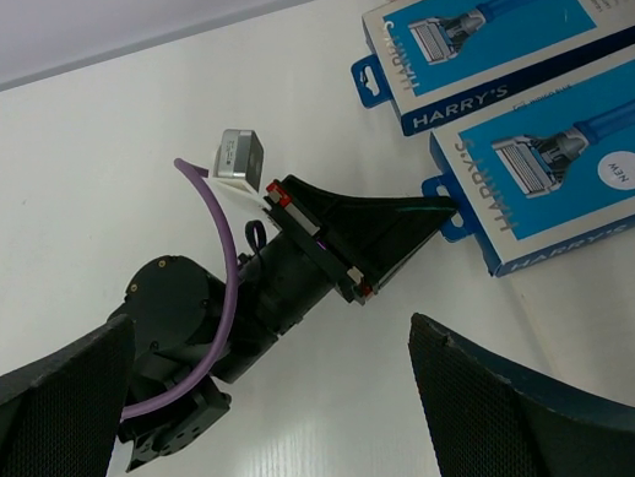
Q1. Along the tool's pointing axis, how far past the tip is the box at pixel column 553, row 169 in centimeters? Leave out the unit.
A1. 17.0

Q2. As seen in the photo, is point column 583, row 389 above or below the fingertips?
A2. below

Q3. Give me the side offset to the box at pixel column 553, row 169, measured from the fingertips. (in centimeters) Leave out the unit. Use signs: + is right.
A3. 19.0

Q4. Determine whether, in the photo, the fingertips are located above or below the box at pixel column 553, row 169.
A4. below

